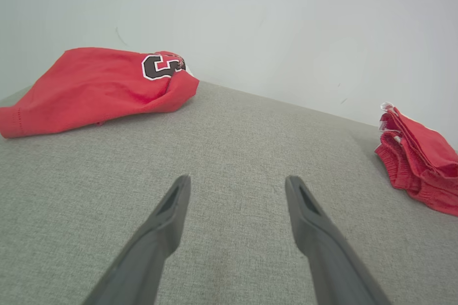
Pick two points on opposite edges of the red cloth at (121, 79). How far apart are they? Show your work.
Real size ≈ 18.9 cm
Endpoints: (21, 98), (185, 68)
Size in pixels = √((185 - 21)² + (98 - 68)²) = 167 px
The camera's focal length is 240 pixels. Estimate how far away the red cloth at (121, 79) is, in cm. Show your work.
Depth = focal length · real size / size in pixels = 240 · 18.9 / 167 = 27.2 cm
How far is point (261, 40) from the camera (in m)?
0.533
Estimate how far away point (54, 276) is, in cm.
14.8
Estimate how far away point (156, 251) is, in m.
0.072
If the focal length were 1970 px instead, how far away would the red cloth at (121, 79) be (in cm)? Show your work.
Depth = focal length · real size / size in pixels = 1970 · 18.9 / 167 = 223.0 cm
